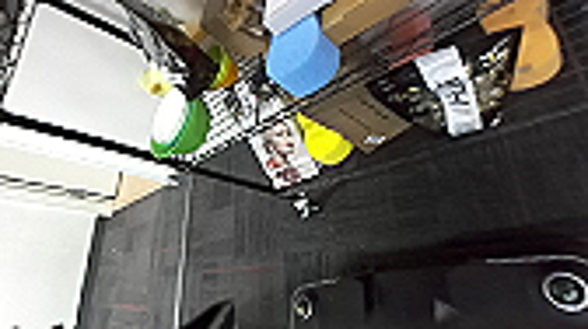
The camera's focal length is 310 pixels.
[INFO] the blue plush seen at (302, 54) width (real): 10 centimeters
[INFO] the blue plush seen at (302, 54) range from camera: 46 centimeters
